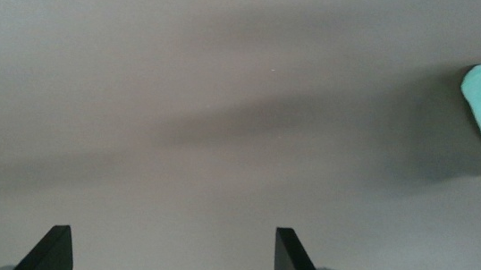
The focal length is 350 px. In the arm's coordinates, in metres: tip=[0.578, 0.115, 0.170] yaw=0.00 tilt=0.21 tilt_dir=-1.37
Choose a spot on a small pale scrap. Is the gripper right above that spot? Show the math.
Small pale scrap: at (468, 91)
Where the gripper would land: (178, 114)
Error right in the image ≈ 0.274 m
Error up in the image ≈ 0.020 m
Image right, in the arm's axes = (cos(yaw), sin(yaw)) = (cos(0.00), sin(0.00)) = (1.000, 0.000)
Image up, in the arm's axes = (-sin(yaw), cos(yaw)) = (0.000, 1.000)
Move = error right × image right + error up × image up = 0.274 × (1.000, 0.000) + 0.020 × (0.000, 1.000) = (0.274, 0.020) m
Target = tip + move = (0.578, 0.115) + (0.274, 0.020) = (0.852, 0.135) m
Distance to move = √(0.274² + 0.020²) = 0.275 m
Lined up (within 0.02 m)? 0.275 ≥ 0.02, so no
